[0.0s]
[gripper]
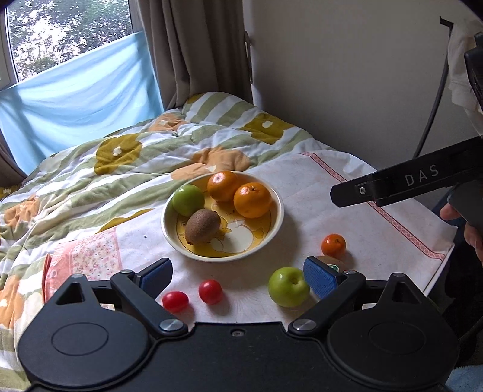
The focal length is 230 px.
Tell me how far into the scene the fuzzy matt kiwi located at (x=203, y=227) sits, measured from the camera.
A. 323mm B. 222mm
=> A
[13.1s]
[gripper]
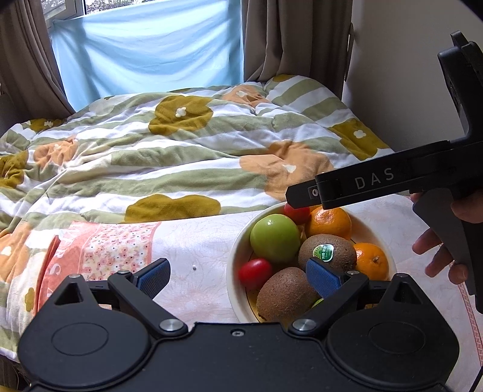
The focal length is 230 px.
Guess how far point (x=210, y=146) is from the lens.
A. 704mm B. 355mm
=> A
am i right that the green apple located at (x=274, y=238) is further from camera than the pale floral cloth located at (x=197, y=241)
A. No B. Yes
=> A
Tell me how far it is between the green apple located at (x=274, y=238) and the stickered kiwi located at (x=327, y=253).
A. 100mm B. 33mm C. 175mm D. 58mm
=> D
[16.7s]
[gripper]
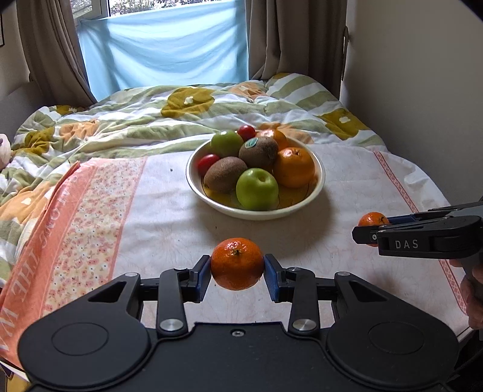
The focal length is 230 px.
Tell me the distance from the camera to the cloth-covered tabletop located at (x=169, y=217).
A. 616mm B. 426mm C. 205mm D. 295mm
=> D
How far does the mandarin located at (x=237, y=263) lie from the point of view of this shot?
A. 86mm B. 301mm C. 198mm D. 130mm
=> D
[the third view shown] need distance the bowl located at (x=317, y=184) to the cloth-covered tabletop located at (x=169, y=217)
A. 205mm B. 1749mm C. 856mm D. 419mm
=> A
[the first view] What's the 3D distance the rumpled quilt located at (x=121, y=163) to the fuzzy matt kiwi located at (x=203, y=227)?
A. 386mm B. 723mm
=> B
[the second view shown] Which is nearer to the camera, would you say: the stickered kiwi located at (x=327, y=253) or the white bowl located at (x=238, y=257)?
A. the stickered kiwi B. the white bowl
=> A
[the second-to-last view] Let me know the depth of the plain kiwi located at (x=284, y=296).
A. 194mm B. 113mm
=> A
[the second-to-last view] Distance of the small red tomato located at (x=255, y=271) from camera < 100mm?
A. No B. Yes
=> A
